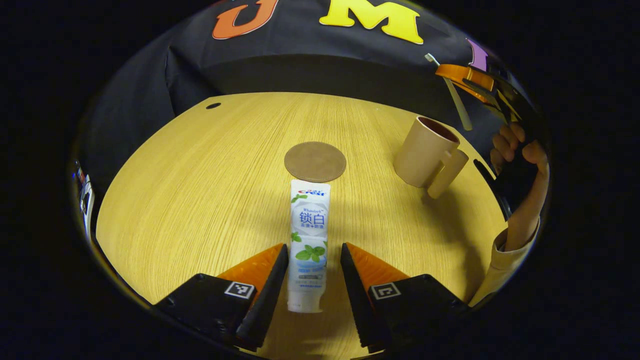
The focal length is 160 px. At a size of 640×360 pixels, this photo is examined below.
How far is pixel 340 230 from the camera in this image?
0.554 feet

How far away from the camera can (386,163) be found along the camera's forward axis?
0.255 m

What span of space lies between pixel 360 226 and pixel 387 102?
54.1cm

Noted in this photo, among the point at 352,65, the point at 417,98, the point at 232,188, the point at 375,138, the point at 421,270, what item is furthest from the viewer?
the point at 417,98

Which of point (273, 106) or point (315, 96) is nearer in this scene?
point (273, 106)

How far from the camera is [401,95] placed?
443mm

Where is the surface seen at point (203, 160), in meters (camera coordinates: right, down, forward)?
(-0.194, -0.043, 0.220)

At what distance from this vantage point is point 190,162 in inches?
8.39

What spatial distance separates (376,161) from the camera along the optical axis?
25.7 centimetres

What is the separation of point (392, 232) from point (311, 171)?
141 mm

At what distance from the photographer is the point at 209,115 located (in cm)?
34.1

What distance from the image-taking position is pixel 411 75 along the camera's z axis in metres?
0.358

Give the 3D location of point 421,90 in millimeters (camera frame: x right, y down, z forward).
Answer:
(385, -388, 401)

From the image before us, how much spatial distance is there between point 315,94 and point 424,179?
47.6cm

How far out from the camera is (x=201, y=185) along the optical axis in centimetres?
18.7

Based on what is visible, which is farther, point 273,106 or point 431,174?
point 273,106

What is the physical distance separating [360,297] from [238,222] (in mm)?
150

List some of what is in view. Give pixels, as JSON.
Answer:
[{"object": "toothpaste", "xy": [309, 239]}]
